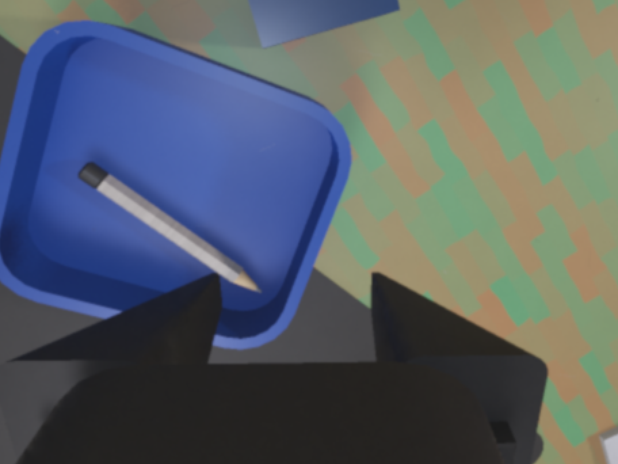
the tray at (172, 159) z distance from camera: 0.199 meters
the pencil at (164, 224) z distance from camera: 0.201 meters
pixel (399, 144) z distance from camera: 0.208 meters
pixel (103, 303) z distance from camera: 0.197 meters
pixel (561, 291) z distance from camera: 0.240 meters
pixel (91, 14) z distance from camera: 0.182 meters
